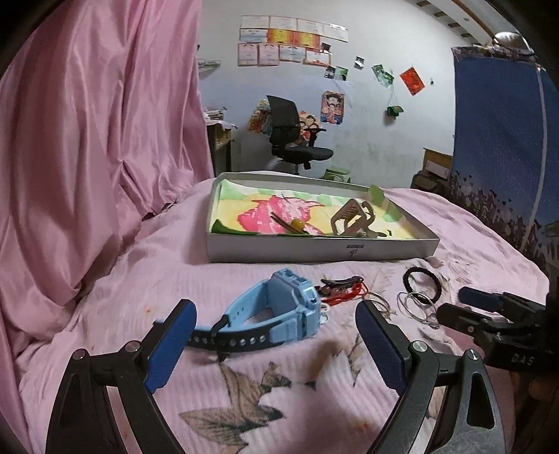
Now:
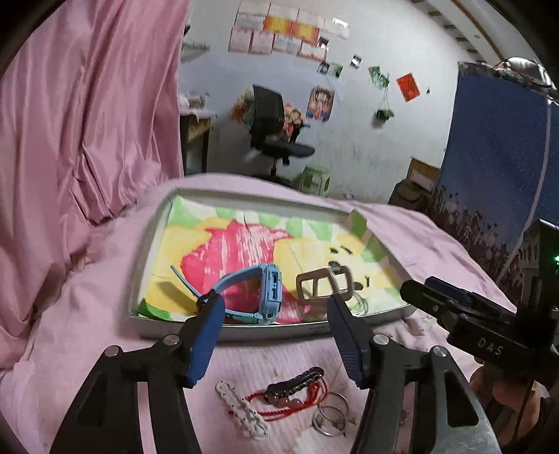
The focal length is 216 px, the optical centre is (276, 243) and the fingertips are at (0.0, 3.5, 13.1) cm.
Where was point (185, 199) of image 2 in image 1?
[231, 182]
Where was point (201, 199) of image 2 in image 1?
[245, 182]
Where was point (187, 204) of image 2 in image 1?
[234, 185]
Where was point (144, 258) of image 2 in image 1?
[210, 211]
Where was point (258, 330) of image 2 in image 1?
[308, 244]
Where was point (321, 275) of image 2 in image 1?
[350, 216]
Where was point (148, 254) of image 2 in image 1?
[212, 210]
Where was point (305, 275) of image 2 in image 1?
[338, 216]
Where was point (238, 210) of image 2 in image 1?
[276, 189]
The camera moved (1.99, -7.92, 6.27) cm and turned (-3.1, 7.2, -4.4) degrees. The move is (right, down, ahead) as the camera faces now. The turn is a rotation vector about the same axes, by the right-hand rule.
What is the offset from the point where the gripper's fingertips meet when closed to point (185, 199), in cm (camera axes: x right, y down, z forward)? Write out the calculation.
Same point in image 1: (231, 182)
Lens distortion: small
Corrected for the turn = (231, 182) rotated by (3.1, -7.2, 4.4) degrees = (206, 162)
Parallax in y = 162 − 199 = -37 px
Pixels from centre = 162 − 243 = -81 px
Depth = (focal length × move down − pixels from centre × move ahead) / parallax = (216 × (-7.92) − (-81) × 6.27) / (-37) = (-1710.72 − (-507.87)) / (-37) = -1202.85 / (-37) = 32.5 cm
Right of the camera ≈ -14.7 cm
Down from the camera ≈ -7.1 cm
Offset = (right, down, depth) − fingertips = (-14.7, -7.1, 32.5) − (0.0, 3.5, 13.1) = (-14.7, -10.6, 19.4) cm
Between the fingers? no
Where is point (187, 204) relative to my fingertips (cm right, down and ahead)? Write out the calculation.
Same point in image 1: (234, 185)
Lens distortion: small
Corrected for the turn = (234, 185) rotated by (3.1, -7.2, 4.4) degrees = (209, 166)
Parallax in y = 166 − 204 = -38 px
Pixels from centre = 166 − 243 = -77 px
Depth = (focal length × move down − pixels from centre × move ahead) / parallax = (216 × (-7.92) − (-77) × 6.27) / (-38) = (-1710.72 − (-482.79)) / (-38) = -1227.93 / (-38) = 32.3 cm
Right of the camera ≈ -14.3 cm
Down from the camera ≈ -6.3 cm
Offset = (right, down, depth) − fingertips = (-14.3, -6.3, 32.3) − (0.0, 3.5, 13.1) = (-14.3, -9.8, 19.2) cm
Between the fingers? no
